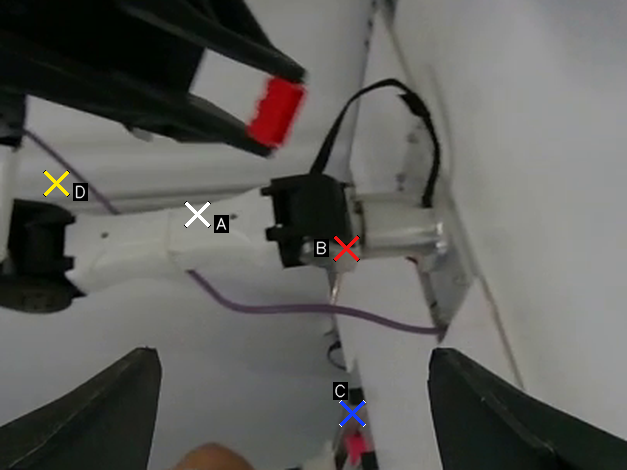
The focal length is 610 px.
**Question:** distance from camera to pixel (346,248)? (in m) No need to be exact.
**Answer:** Roughly 0.56 metres

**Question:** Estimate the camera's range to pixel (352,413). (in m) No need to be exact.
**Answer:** Roughly 0.99 metres

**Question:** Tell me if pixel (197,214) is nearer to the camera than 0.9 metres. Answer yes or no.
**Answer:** Yes

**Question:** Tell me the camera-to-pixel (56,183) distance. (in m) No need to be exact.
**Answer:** Roughly 0.95 metres

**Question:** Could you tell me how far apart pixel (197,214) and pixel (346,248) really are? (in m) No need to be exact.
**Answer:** Roughly 0.14 metres

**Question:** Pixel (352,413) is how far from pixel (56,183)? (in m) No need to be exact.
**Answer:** Roughly 0.60 metres

